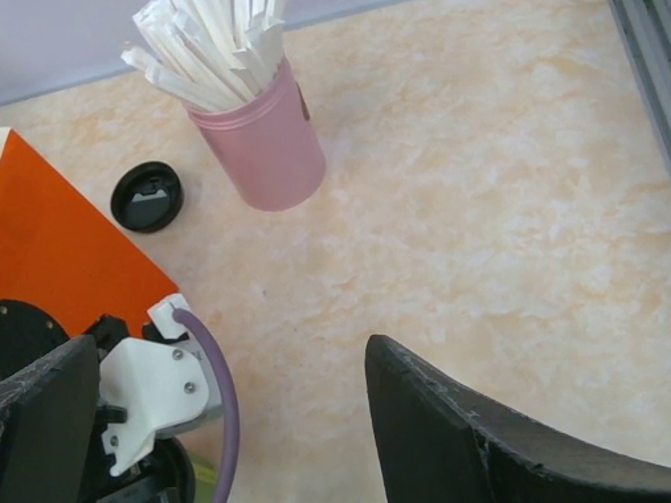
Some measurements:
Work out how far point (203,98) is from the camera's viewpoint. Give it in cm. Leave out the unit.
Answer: 50.3
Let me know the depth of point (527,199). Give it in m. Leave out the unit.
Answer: 0.579
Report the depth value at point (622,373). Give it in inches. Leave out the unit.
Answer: 19.0
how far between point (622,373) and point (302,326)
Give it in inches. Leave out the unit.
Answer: 10.6
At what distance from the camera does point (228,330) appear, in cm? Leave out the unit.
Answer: 57.9
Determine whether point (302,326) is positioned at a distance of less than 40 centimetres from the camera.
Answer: no
